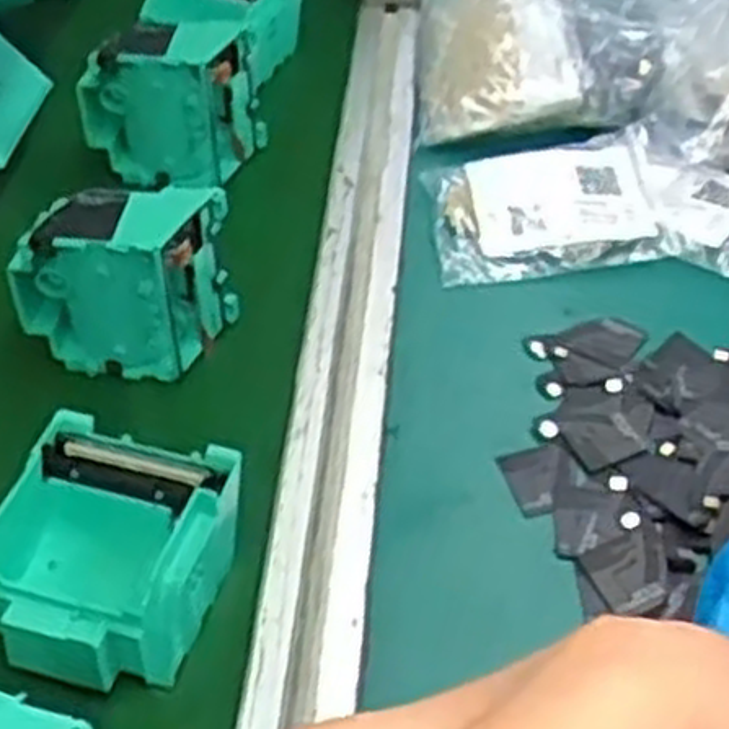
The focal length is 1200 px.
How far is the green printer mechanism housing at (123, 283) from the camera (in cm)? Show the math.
Opposite edges: (9, 292), (236, 293)
True size ~ 9.3 cm
Size in the image = sqrt((236 - 9)**2 + (293 - 292)**2) = 227 px
Distance from the camera = focal length * true size / size in the image = 1200 * 9.3 / 227 = 49.2 cm
